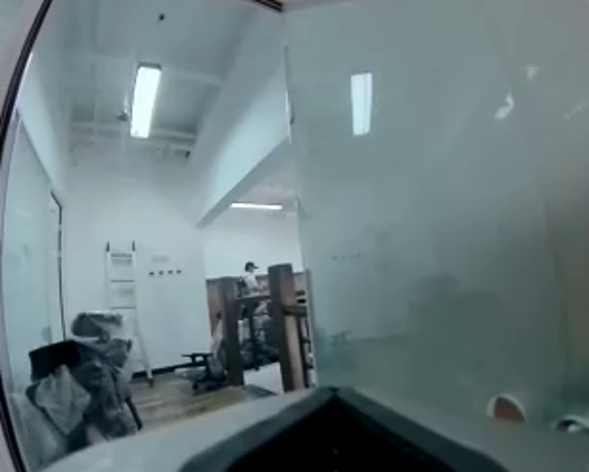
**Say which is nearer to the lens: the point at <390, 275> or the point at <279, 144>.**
point at <390, 275>

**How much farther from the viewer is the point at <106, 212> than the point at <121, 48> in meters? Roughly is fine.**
1.1

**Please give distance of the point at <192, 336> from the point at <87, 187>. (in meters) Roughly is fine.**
2.5

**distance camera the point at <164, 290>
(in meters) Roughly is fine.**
3.7

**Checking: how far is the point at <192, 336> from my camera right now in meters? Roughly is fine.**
3.7

